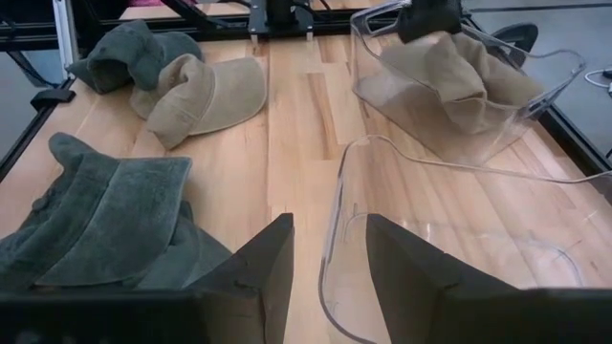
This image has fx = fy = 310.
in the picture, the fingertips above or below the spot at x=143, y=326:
Above
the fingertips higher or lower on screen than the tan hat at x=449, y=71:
Lower
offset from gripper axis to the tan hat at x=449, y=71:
Right: 15.9 centimeters, up: 4.1 centimeters
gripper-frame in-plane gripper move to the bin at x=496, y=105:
Right: 21.4 centimeters, up: 0.4 centimeters
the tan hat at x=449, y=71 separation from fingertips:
32.9 centimeters
